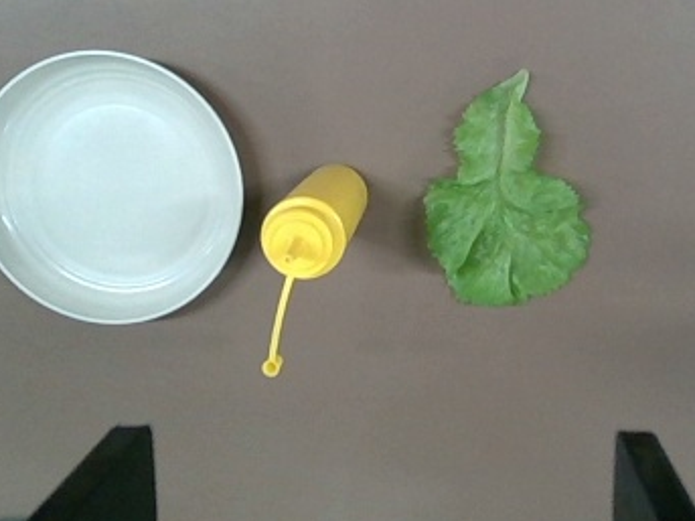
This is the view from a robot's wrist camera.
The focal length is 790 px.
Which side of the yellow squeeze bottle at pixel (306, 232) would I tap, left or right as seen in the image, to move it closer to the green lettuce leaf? left
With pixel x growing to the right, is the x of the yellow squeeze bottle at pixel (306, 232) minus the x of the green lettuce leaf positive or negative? negative
